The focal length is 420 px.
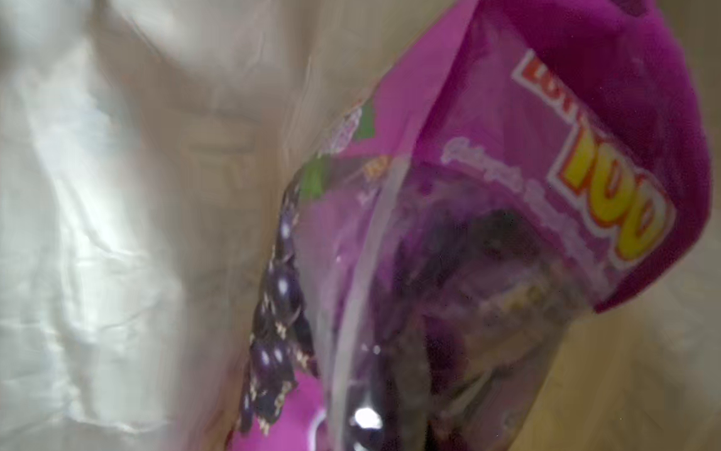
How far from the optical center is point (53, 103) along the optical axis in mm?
87

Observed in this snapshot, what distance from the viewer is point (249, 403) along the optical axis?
4.22 inches

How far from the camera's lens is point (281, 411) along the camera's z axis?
10.0 cm

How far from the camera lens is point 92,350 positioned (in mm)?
110

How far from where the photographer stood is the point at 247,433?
10.8cm

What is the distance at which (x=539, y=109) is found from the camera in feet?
0.226

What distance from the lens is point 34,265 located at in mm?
98

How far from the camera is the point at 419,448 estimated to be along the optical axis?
0.066m

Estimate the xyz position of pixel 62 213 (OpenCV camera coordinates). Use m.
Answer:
(-0.066, -0.003, 0.097)

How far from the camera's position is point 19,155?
3.53 inches
